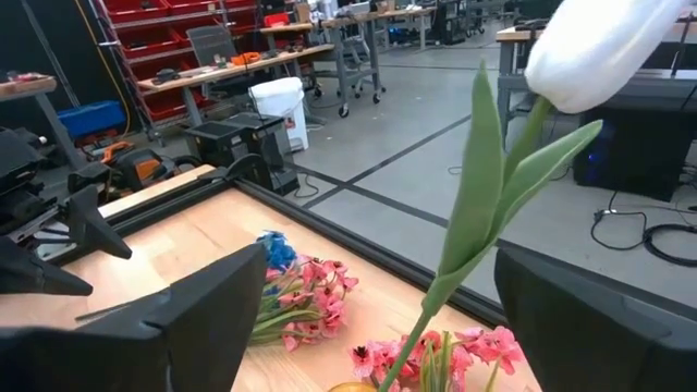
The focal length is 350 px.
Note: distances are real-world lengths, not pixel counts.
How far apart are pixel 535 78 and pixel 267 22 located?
458.2 centimetres

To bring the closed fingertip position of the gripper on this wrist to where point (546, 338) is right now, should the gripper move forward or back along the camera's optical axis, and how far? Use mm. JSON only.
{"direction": "back", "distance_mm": 26}

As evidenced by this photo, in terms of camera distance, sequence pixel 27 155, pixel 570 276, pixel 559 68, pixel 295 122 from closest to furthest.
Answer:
pixel 570 276 < pixel 559 68 < pixel 27 155 < pixel 295 122

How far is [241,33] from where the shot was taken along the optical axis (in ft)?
13.360

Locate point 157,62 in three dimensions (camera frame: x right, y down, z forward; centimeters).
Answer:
(-195.7, -137.1, 353.2)

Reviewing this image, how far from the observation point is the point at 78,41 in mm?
3558

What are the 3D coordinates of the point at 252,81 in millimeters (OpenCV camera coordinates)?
(-975, -1157, 3474)

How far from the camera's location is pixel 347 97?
4490 mm

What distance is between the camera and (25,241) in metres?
0.319

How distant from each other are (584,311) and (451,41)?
6768 millimetres

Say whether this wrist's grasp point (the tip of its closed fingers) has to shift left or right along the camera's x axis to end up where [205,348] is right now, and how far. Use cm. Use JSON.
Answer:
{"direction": "left", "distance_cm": 4.0}

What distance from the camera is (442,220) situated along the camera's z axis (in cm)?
200.3

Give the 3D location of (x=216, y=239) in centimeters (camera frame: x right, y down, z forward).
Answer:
(-22.0, 6.8, 57.4)

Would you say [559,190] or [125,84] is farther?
[125,84]

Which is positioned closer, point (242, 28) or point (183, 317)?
point (183, 317)

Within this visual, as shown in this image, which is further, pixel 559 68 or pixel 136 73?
pixel 136 73

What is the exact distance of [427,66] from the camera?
5352mm

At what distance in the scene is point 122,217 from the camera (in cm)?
65.0

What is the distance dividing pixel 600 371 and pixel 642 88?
8.384 ft

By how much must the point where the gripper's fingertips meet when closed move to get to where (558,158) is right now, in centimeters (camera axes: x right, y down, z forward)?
(6.8, -3.3, 2.3)

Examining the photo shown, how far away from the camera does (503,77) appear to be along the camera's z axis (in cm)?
246.0

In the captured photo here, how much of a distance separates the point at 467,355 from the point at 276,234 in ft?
0.958

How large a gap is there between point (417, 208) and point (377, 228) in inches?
12.01

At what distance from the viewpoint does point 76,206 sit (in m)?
0.338

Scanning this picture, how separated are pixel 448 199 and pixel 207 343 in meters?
2.221

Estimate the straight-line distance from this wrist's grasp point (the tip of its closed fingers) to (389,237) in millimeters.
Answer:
1845

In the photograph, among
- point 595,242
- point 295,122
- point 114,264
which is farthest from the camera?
point 295,122
